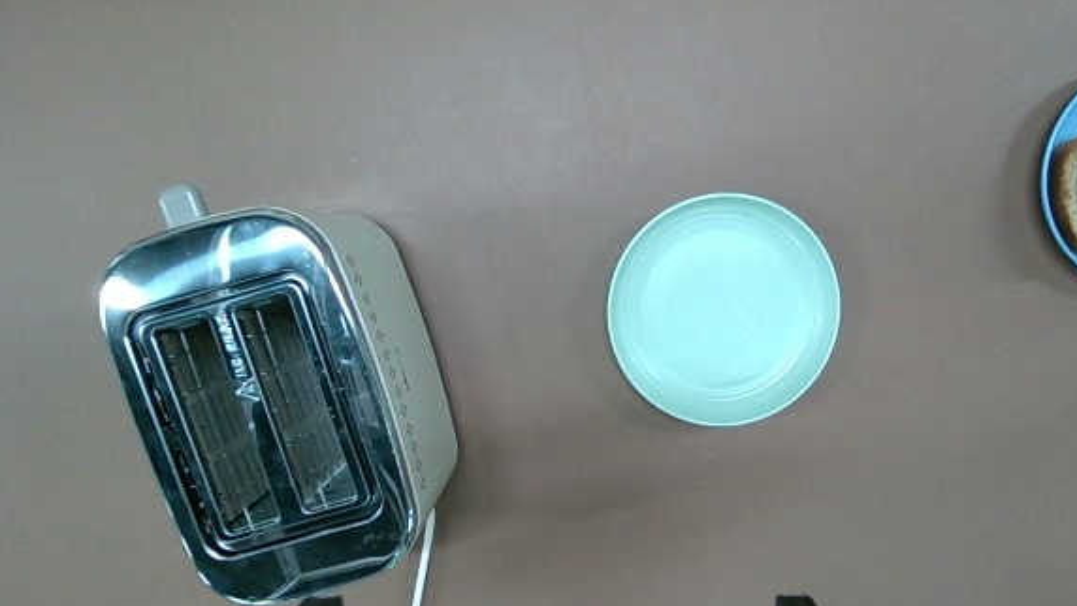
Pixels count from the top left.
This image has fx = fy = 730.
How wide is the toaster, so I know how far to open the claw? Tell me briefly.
The width across the toaster works out to 0.212 m.
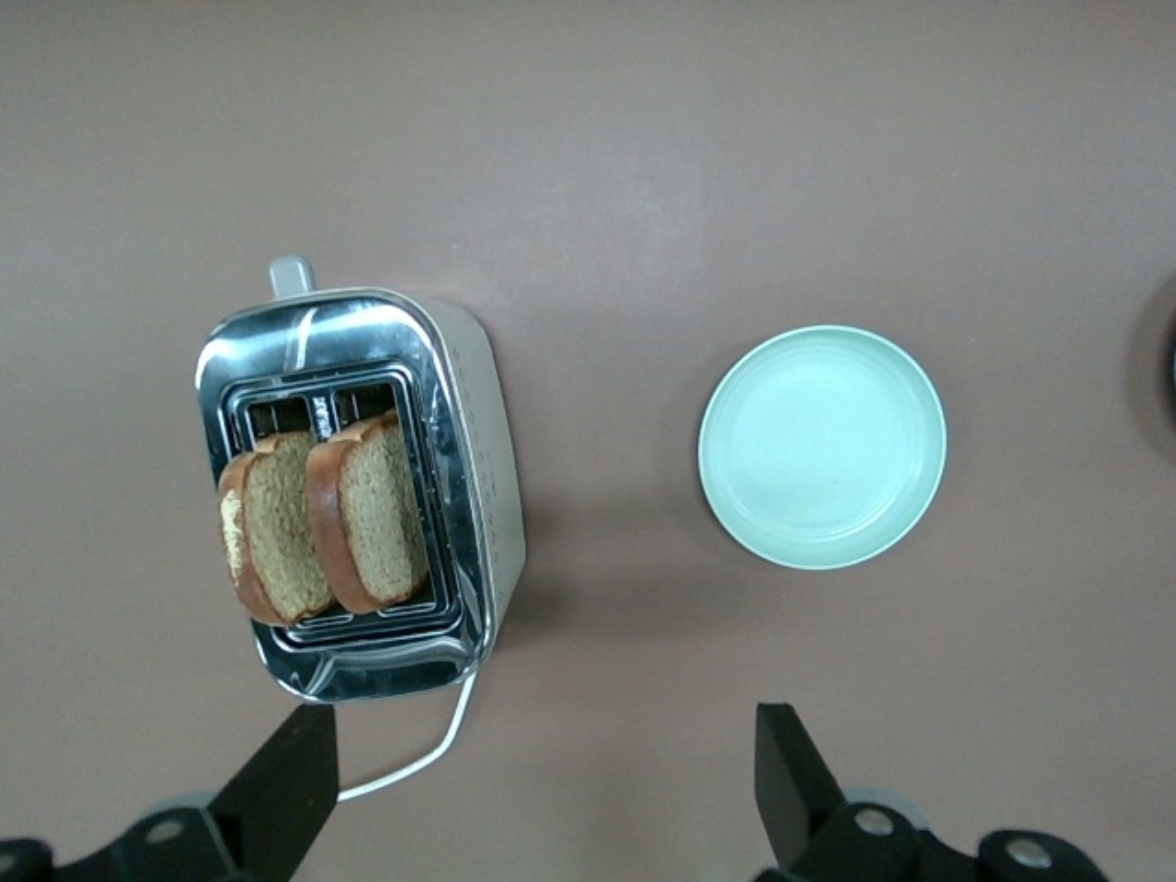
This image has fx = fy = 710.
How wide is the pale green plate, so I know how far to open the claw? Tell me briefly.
The width across the pale green plate works out to 0.200 m.
